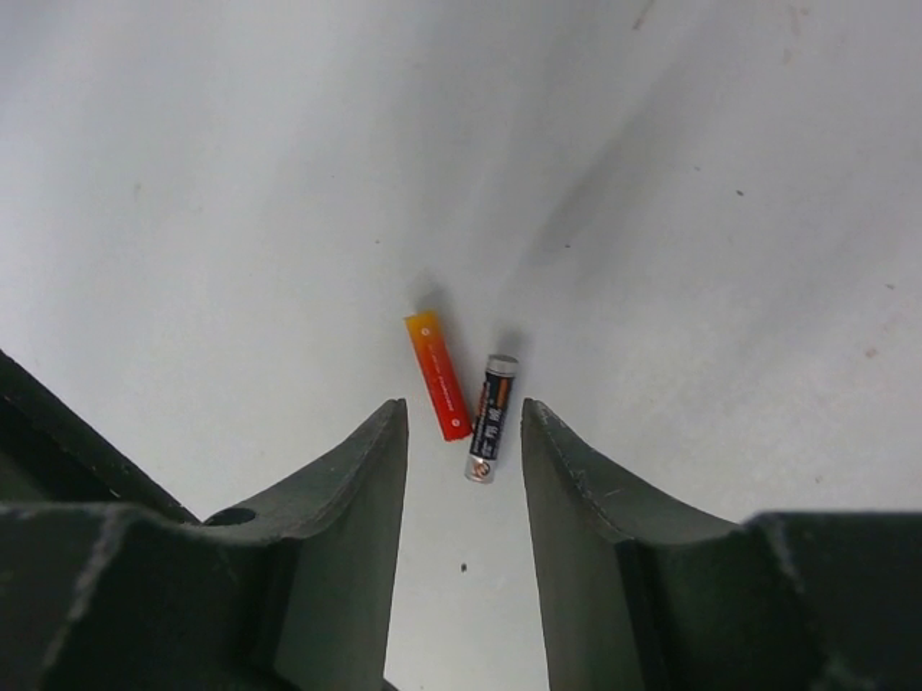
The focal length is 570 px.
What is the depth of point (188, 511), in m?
0.233
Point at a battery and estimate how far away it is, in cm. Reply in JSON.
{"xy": [500, 366], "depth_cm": 17.8}
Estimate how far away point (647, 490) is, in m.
0.088
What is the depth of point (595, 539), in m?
0.065
